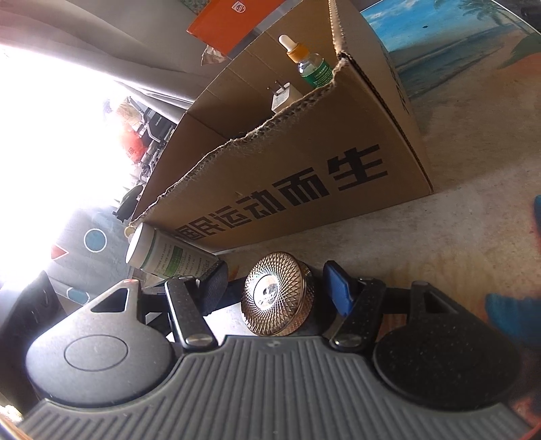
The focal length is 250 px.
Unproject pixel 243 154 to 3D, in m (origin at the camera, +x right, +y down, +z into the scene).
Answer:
(-0.017, -0.029, 0.139)

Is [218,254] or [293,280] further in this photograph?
[218,254]

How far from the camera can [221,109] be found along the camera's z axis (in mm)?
389

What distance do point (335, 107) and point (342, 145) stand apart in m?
0.03

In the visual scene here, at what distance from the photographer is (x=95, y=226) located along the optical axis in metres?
1.93

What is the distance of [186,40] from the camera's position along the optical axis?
1.26m

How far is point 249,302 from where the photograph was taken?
14.2 centimetres

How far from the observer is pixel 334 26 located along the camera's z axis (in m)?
0.11

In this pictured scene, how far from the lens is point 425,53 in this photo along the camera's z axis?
0.20 meters

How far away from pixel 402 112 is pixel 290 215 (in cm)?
11.4

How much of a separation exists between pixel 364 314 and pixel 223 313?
0.23 meters

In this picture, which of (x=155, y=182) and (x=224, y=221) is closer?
(x=224, y=221)

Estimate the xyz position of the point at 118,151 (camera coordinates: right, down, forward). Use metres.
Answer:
(-1.480, -0.528, 2.044)

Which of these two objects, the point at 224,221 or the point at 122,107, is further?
the point at 122,107

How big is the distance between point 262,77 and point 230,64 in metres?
0.05

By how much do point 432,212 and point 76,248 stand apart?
99.26 inches

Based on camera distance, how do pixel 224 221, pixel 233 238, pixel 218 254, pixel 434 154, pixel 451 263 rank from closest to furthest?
pixel 451 263
pixel 434 154
pixel 224 221
pixel 233 238
pixel 218 254

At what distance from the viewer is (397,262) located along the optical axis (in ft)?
0.49

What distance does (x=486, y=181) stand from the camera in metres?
0.12

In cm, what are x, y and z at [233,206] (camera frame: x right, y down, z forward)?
(-3.2, 0.0, 20.1)

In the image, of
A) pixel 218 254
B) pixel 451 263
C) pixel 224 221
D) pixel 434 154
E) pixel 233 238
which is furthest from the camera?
pixel 218 254

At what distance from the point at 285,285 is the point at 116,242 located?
2.45 meters

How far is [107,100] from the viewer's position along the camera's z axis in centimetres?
190.4
